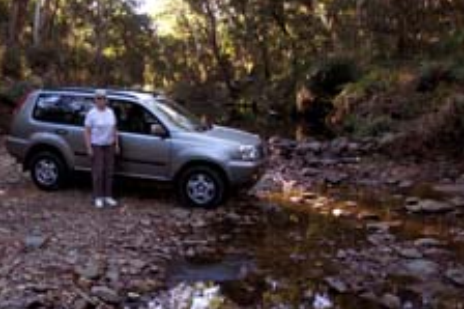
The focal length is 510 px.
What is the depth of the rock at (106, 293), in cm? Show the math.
Edges: (91, 287), (120, 301)
Actual size ~ 33.5 cm
Size in the image = sqrt((120 - 91)**2 + (301 - 287)**2) = 32 px
Depth = focal length * actual size / size in the image = 510 * 33.5 / 32 = 533.9 cm
